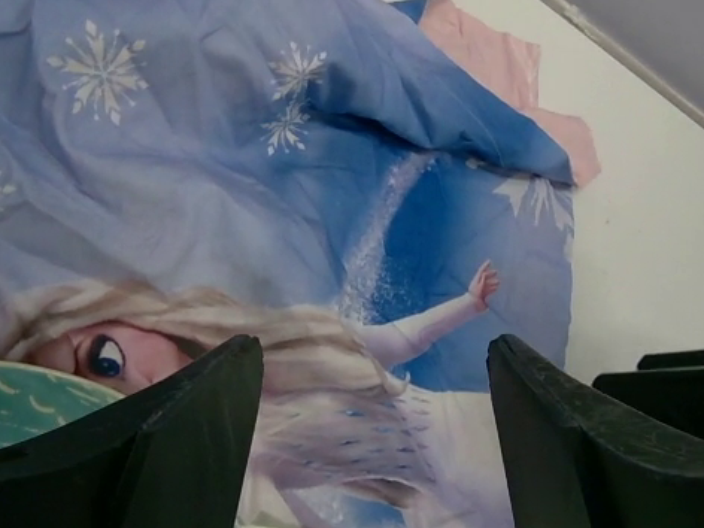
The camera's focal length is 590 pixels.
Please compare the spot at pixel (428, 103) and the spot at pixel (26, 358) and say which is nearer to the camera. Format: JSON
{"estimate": "spot at pixel (26, 358)"}

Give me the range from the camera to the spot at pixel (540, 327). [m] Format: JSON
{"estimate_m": 0.410}

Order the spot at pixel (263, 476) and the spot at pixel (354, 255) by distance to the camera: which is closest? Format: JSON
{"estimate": "spot at pixel (263, 476)"}

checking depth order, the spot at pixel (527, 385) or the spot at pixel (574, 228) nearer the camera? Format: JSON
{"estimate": "spot at pixel (527, 385)"}

